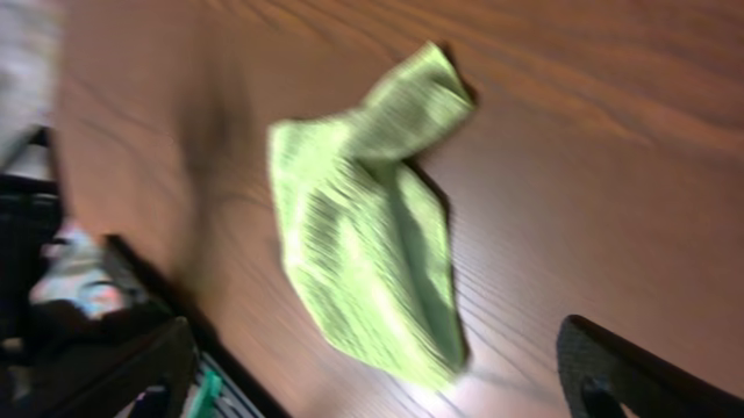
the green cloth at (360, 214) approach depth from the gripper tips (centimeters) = 20
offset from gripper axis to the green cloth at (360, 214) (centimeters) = left by 1, down by 6
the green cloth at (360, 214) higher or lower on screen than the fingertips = higher
